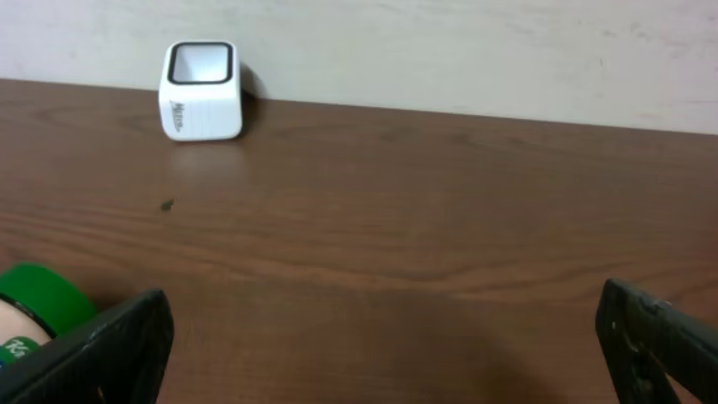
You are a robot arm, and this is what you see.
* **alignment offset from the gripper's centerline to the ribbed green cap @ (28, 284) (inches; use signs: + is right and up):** -7.3, -3.1
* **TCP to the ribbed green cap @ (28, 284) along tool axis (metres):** 0.103
